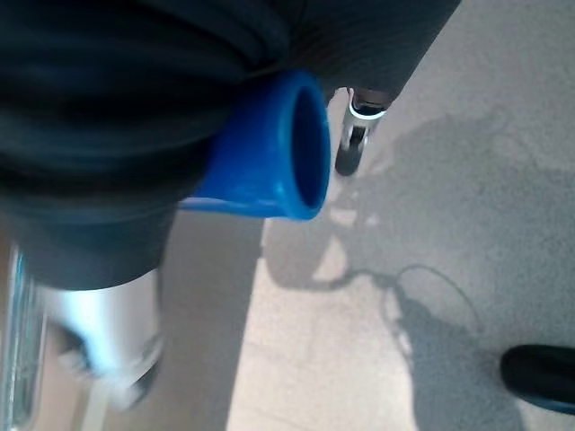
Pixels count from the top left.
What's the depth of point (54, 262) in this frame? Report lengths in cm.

11.0

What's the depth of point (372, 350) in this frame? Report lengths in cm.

41.8

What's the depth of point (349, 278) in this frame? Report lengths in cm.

45.4

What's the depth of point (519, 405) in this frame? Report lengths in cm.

34.4

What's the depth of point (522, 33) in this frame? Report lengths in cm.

44.1

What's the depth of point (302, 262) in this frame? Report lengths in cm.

49.4

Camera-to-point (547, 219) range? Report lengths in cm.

37.6

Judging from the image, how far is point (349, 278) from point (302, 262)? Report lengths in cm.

8.5

